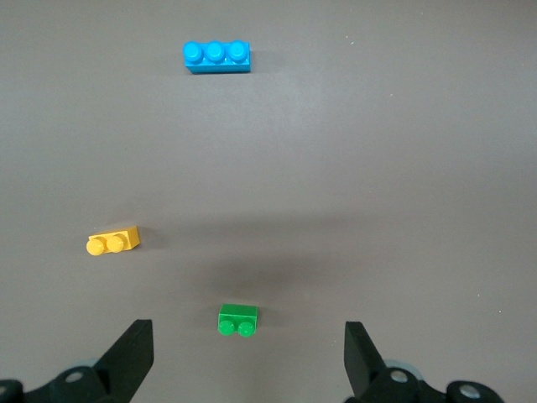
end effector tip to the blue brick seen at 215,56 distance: 40.6 cm
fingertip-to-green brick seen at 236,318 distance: 39.2 cm
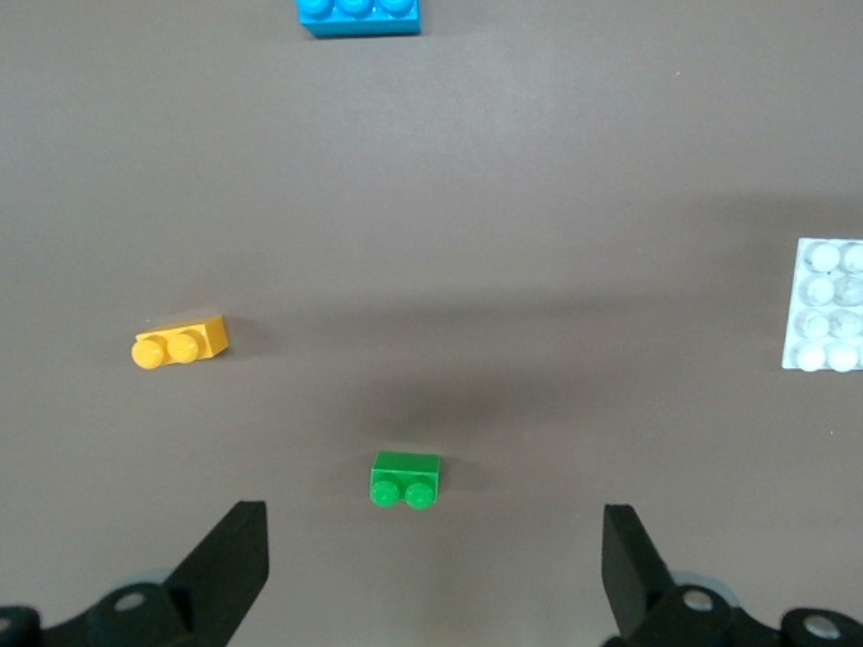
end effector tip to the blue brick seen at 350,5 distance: 40.7 cm
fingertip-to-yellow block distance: 39.8 cm
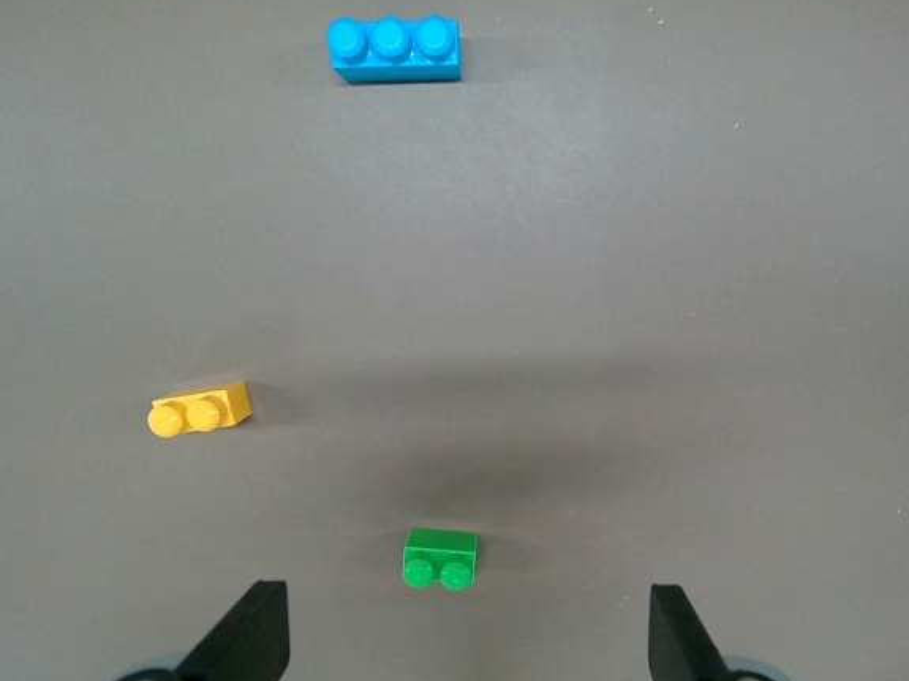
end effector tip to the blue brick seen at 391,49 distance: 40.5 cm
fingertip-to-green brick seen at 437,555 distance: 38.2 cm
